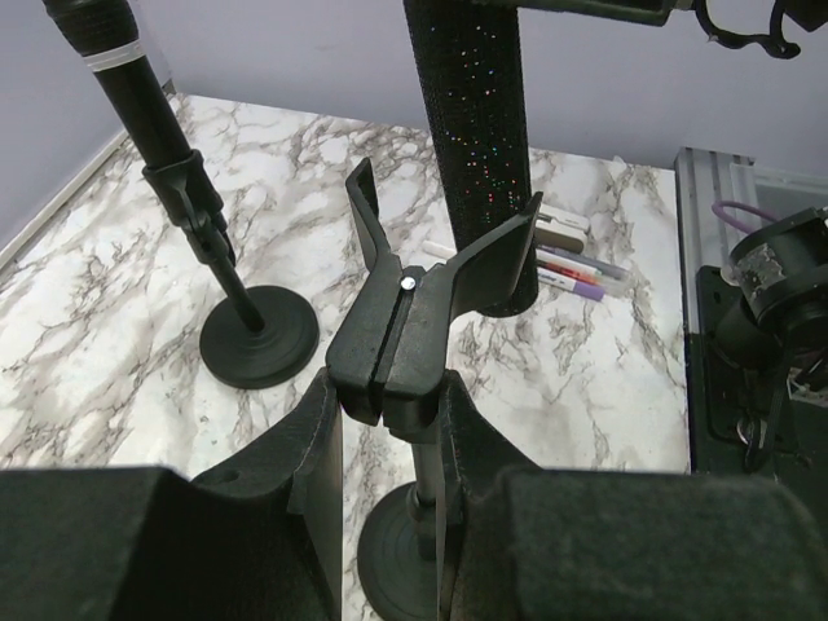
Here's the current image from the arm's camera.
the microphone stand at pixel (260, 335) from gripper fingertips:
14.0 inches
fingertip-to-black round-based stand at pixel (249, 359) lateral offset:
5.8 inches left
the black round-based stand at pixel (249, 359) axial distance ahead of gripper:
7.4 inches
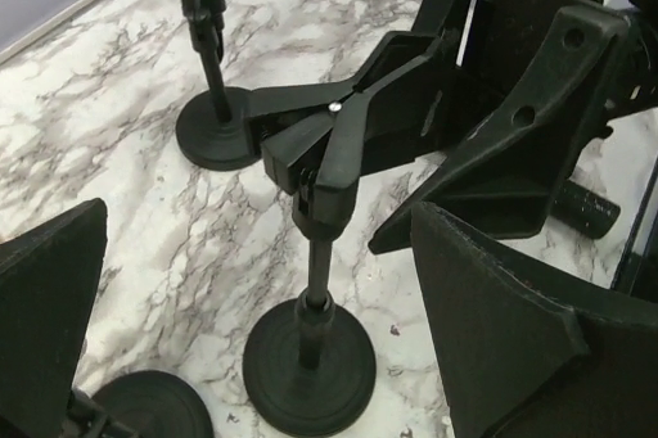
the black round-based stand at pixel (310, 367) from gripper fingertips:
11.5 inches
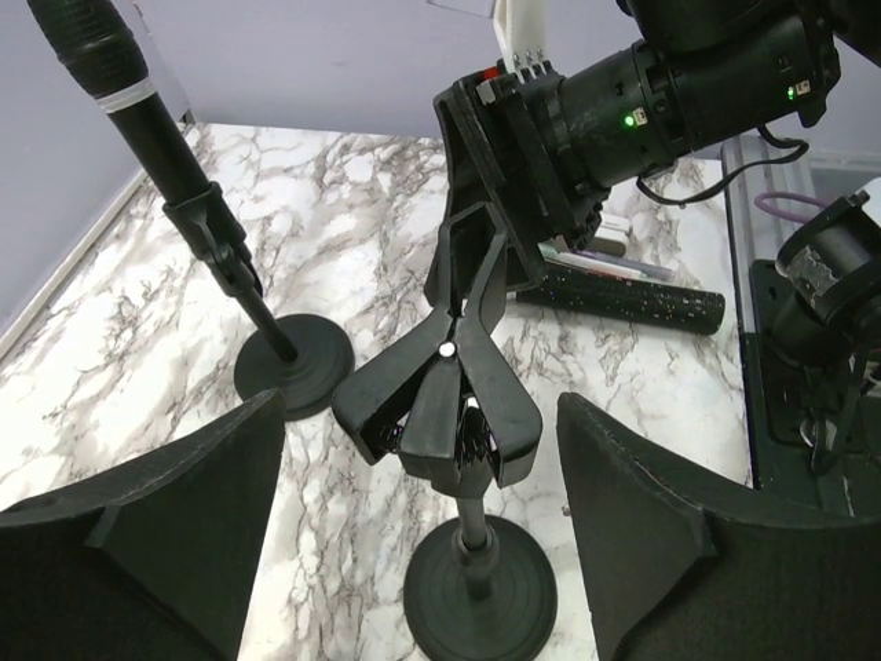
the microphone stand at pixel (298, 354) from gripper fingertips:
14.7 inches
